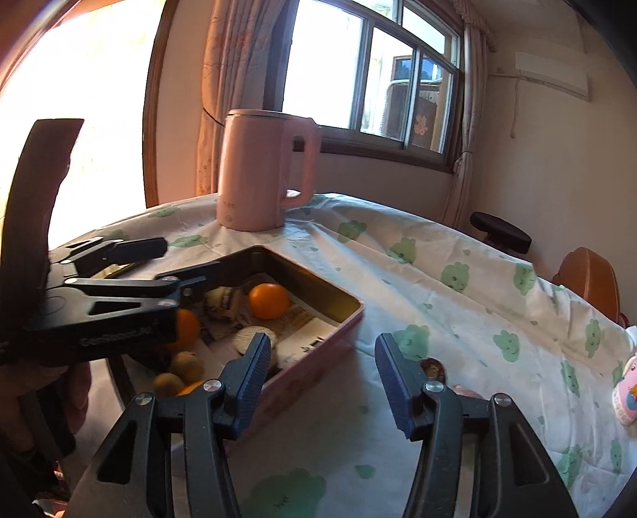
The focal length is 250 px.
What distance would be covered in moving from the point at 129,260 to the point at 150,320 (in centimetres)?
10.8

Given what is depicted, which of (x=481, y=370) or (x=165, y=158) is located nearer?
(x=481, y=370)

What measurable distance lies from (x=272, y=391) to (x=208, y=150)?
987 millimetres

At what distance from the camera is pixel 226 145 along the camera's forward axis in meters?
0.36

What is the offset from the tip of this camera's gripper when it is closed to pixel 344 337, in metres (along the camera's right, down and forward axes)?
(0.018, 0.013, 0.059)

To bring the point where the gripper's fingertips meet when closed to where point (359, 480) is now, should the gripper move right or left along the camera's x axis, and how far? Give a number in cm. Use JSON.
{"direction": "right", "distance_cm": 2.4}

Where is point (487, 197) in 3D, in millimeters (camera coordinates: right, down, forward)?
(1630, -761, 1906)

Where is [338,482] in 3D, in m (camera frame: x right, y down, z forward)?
(0.011, 0.133, 0.114)

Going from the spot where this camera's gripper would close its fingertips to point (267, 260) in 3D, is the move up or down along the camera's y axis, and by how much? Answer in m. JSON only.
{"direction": "up", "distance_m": 0.053}

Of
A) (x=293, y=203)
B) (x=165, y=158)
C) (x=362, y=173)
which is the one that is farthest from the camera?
(x=362, y=173)

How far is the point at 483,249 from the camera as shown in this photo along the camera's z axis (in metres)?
0.33

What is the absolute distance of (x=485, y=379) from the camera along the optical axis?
0.19 metres

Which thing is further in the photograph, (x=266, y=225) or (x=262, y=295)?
(x=266, y=225)

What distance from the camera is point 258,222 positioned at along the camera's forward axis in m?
0.42

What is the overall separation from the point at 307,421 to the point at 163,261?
0.29 meters

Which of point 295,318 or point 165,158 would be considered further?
point 165,158

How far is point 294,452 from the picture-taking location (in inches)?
5.16

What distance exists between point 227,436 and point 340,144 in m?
1.40

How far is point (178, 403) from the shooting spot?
67 mm

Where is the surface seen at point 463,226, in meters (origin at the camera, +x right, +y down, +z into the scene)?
(1.397, -0.472, 2.076)

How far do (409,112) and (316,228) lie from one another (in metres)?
1.64

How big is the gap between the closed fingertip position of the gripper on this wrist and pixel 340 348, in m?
0.07

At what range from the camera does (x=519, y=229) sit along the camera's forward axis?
5.329 feet

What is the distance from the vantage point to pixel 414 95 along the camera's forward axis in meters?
1.34

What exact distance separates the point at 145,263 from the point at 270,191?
0.24 m

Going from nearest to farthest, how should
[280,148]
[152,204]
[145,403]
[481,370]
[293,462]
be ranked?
[145,403] < [293,462] < [481,370] < [280,148] < [152,204]

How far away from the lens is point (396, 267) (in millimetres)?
345
